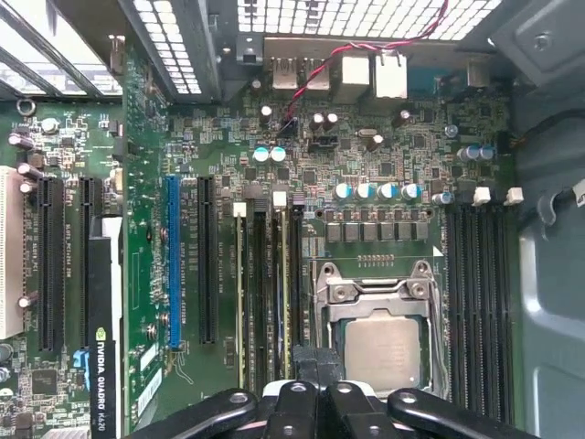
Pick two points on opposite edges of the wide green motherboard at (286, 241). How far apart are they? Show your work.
True size: about 28.0 cm
Endpoints: (23, 241), (513, 241)
Size in pixels = 513 - 23 = 490 px
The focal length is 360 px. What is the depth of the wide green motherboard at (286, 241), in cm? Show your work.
Depth = focal length * true size / size in pixels = 360 * 28.0 / 490 = 20.6 cm
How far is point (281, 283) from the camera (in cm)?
20.2
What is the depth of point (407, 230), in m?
0.207
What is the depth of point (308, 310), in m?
0.206
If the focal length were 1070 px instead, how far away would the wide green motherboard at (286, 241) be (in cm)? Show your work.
Depth = focal length * true size / size in pixels = 1070 * 28.0 / 490 = 61.1 cm
